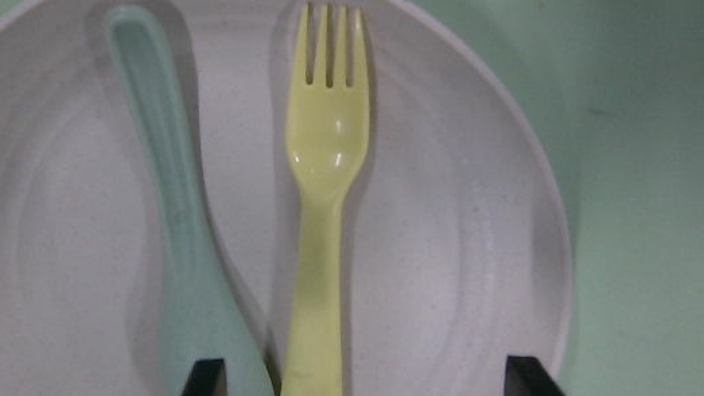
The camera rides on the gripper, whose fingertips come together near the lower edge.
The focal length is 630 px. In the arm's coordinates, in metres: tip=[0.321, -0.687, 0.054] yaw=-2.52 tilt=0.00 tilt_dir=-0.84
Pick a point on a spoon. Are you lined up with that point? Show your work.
Spoon: at (202, 326)
Going straight down, the gripper lands at: (355, 327)
Offset right in the picture: about -0.050 m
Offset up in the picture: about 0.003 m
Picture right, in the arm's axes = (cos(yaw), sin(yaw)) = (cos(-2.52), sin(-2.52)) = (-0.813, -0.582)
Picture up, in the arm's axes = (-sin(yaw), cos(yaw)) = (0.582, -0.813)
Move = offset right * picture right + offset up * picture up = -0.050 * (-0.813, -0.582) + 0.003 * (0.582, -0.813) = (0.042, 0.027) m
Target = tip + move = (0.321, -0.687) + (0.042, 0.027) = (0.363, -0.660) m
Distance to move = sqrt(0.042^2 + 0.027^2) = 0.050 m
Lined up (within 0.02 m)? 0.050 >= 0.02, so no
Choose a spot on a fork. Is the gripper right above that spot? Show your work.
Fork: at (329, 94)
Going straight down, the gripper lands at: (355, 327)
Offset right in the picture: about -0.007 m
Offset up in the picture: about 0.075 m
Picture right, in the arm's axes = (cos(yaw), sin(yaw)) = (cos(-2.52), sin(-2.52)) = (-0.813, -0.582)
Picture up, in the arm's axes = (-sin(yaw), cos(yaw)) = (0.582, -0.813)
Move = offset right * picture right + offset up * picture up = -0.007 * (-0.813, -0.582) + 0.075 * (0.582, -0.813) = (0.049, -0.057) m
Target = tip + move = (0.321, -0.687) + (0.049, -0.057) = (0.370, -0.744) m
Distance to move = sqrt(0.049^2 + (-0.057)^2) = 0.075 m
Lined up (within 0.02 m)? 0.075 >= 0.02, so no
